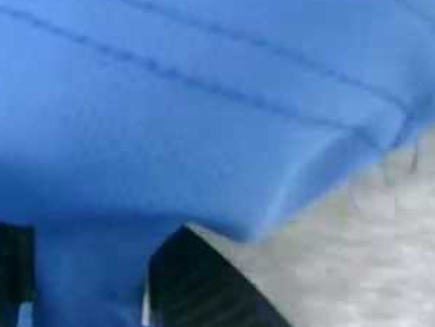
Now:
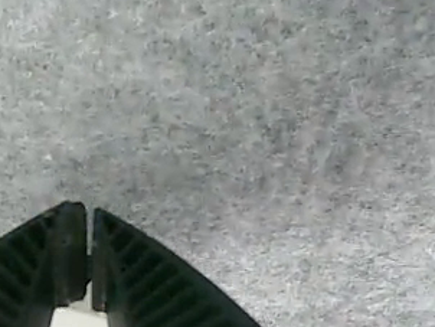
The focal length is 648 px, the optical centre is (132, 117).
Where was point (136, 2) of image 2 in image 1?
out of view
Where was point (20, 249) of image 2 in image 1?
on the gripper
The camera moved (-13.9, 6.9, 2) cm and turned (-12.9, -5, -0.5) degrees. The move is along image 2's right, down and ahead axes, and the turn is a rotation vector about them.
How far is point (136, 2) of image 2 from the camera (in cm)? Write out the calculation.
Same point in image 1: out of view, so can't triangulate
Depth by eye ≈ 16.9 cm
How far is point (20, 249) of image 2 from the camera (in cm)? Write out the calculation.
Same point in image 1: it moves with the camera, so can't triangulate
Depth by eye ≈ 11.7 cm
